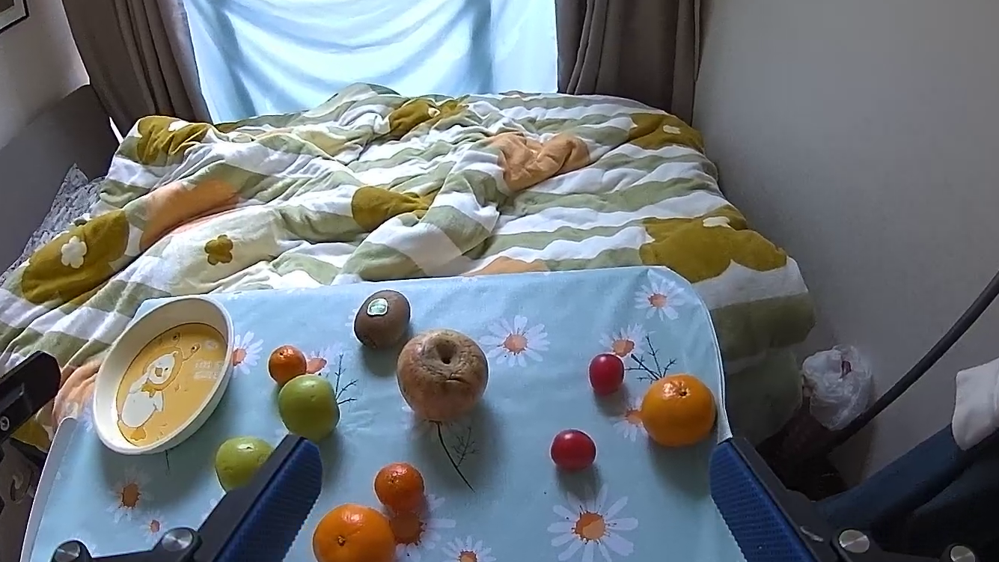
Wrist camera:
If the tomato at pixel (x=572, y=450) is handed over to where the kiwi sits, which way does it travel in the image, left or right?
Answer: left
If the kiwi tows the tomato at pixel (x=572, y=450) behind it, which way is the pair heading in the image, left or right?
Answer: left
